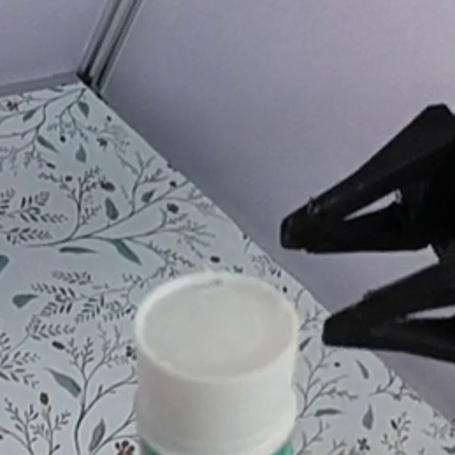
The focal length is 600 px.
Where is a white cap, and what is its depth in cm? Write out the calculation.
Pixel: (218, 332)
Edge pixels: (137, 371), (294, 371)
Apparent size = 294 - 137 = 157 px
Real size ≈ 1.6 cm
Distance from the camera = focal length × real size / apparent size = 600 × 1.6 / 157 = 6.1 cm
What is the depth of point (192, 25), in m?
0.708
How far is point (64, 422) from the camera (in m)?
0.393
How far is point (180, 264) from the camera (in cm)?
57.9
